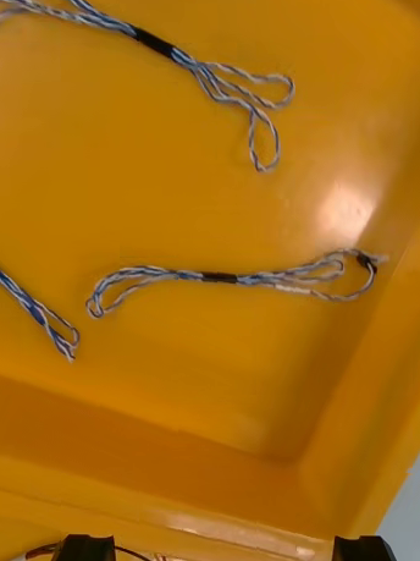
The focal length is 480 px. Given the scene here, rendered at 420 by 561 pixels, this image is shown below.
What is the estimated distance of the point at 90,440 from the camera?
0.783 ft

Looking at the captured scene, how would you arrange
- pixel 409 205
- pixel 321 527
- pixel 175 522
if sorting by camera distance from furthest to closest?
pixel 409 205, pixel 321 527, pixel 175 522

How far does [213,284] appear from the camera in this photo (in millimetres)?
268

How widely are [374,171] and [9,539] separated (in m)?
0.30

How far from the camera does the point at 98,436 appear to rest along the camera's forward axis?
0.805 feet

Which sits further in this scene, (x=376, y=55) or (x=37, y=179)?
(x=376, y=55)

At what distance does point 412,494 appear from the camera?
0.34m

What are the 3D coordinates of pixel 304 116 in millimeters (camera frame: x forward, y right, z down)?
(259, 50, -86)

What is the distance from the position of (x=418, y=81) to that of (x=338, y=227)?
90mm

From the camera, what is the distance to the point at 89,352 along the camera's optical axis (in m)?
0.26

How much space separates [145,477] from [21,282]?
116mm

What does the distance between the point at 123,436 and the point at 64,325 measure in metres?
0.07

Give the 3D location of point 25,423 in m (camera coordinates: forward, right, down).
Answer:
(0.229, -0.089, 0.069)

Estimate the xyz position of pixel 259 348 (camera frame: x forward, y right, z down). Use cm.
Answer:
(28.2, 2.9, 4.0)

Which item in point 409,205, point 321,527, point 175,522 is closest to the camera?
point 175,522

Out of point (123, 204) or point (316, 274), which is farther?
point (316, 274)

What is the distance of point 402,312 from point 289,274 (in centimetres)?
6.9

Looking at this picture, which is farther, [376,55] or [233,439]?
[233,439]

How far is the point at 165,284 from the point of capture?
0.26 m

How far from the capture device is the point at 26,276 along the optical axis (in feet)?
0.81

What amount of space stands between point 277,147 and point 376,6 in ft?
0.29

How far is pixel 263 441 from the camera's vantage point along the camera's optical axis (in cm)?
29.5

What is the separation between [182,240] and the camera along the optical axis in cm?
25.9
